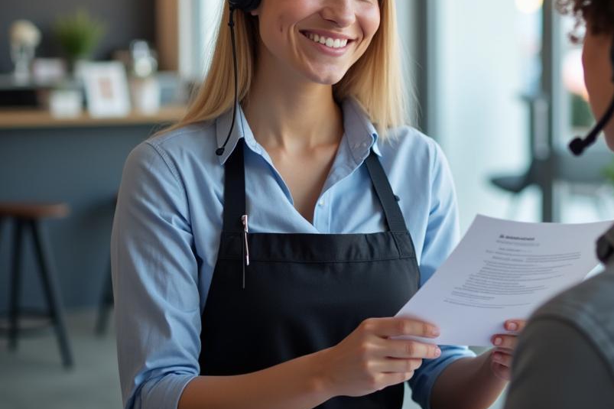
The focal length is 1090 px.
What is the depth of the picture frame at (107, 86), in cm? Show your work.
Endpoints: (103, 61), (103, 117)
Real size ≈ 31.2 cm
Apparent size = 117 - 61 = 56 px
Distance from the camera = focal length · real size / apparent size = 1090 · 31.2 / 56 = 607.3 cm
